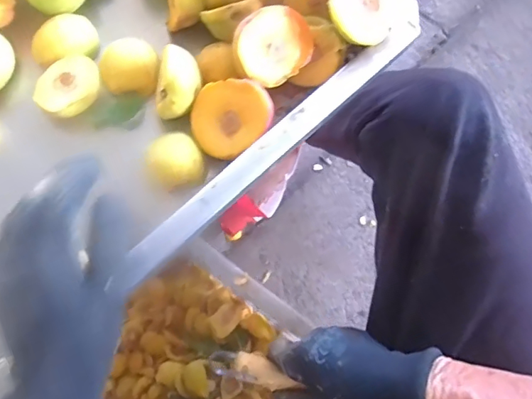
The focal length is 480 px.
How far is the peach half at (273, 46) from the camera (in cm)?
40.6
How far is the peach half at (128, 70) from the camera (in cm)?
43.6
